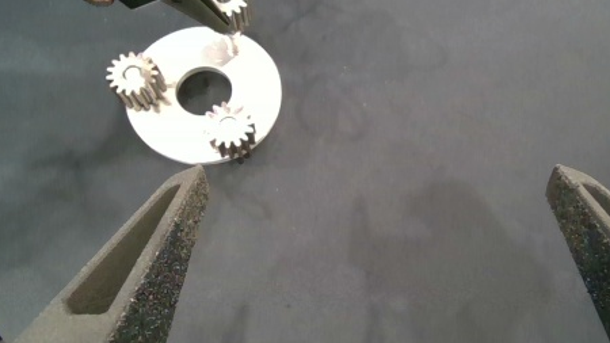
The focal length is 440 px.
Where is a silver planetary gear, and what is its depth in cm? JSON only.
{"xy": [136, 79], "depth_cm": 37.6}
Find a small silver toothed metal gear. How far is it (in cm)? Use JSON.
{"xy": [229, 126], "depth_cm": 37.1}
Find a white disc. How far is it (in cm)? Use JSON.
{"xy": [193, 50], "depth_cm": 40.5}
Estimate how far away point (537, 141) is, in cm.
42.0
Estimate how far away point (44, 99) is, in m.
0.39
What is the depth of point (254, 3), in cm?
43.8
